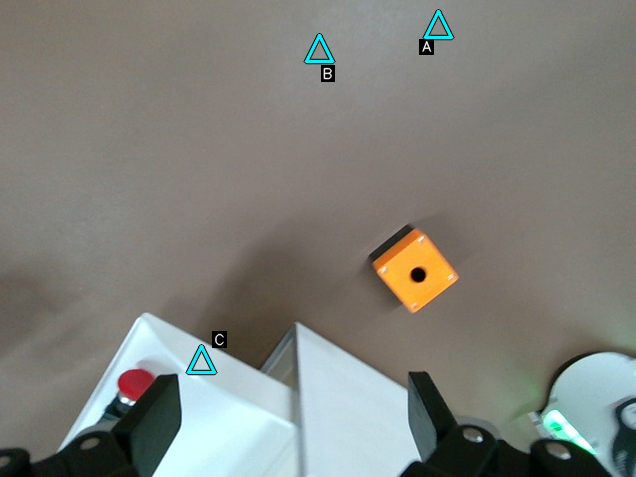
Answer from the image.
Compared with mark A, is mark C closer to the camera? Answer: Yes
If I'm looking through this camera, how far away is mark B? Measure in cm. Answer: 46.6 centimeters
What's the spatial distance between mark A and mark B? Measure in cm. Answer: 14.6 centimeters
